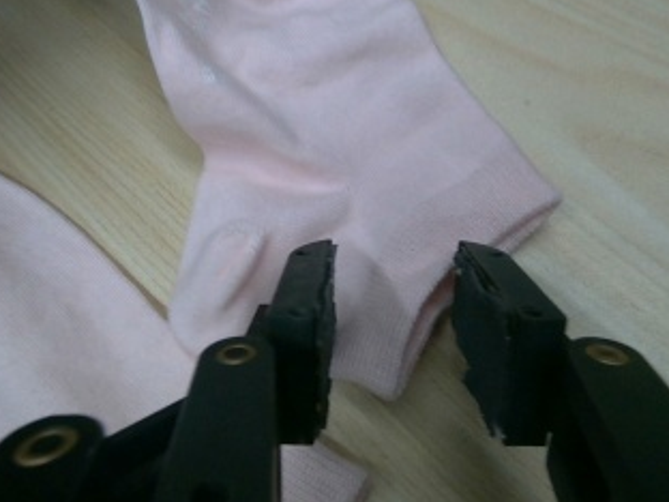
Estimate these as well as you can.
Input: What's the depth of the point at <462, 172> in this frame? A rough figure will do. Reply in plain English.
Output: Depth: 10 cm.
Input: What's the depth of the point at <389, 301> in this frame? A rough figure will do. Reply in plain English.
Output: Depth: 9 cm.
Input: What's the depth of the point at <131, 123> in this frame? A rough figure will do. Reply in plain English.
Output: Depth: 14 cm.
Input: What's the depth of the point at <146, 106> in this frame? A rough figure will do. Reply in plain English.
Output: Depth: 15 cm.
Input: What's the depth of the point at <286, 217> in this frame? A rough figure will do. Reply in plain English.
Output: Depth: 10 cm.
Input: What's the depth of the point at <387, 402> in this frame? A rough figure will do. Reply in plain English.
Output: Depth: 11 cm.
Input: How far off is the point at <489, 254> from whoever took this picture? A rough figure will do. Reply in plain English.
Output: Approximately 9 cm.
